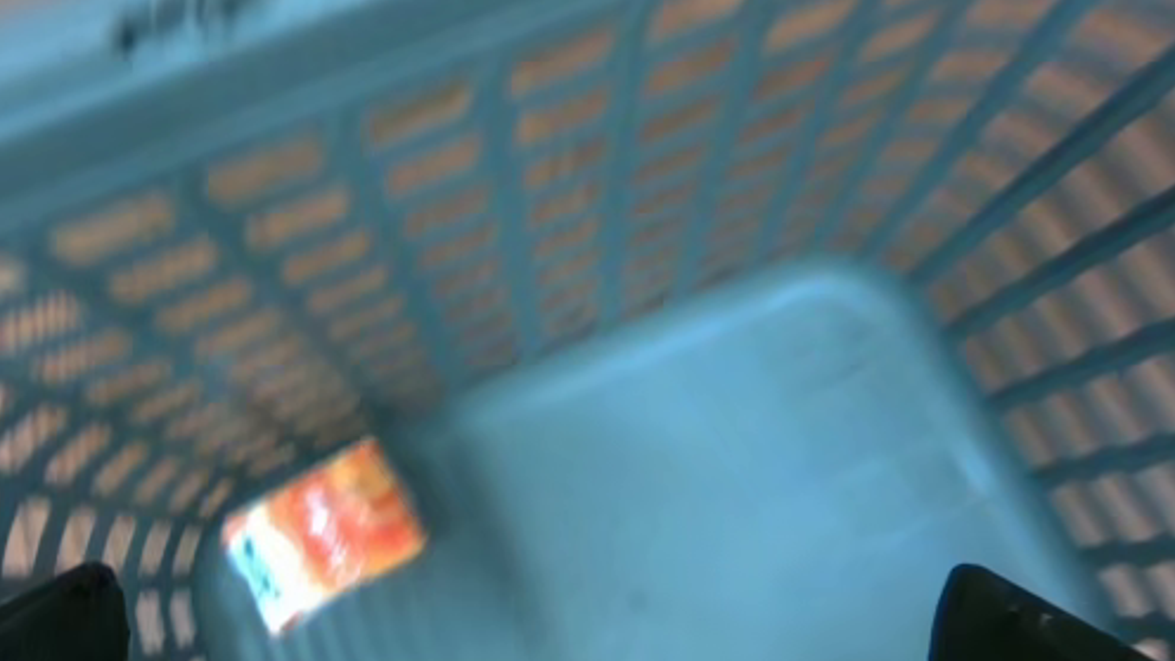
Prompt: Quick question, how long is the orange-red packet at (325, 536) (millimetres)?
Response: 74 mm.

Prompt: Would you mind estimating how wide the orange-red packet at (325, 536) is (millimetres)?
Response: 51 mm.

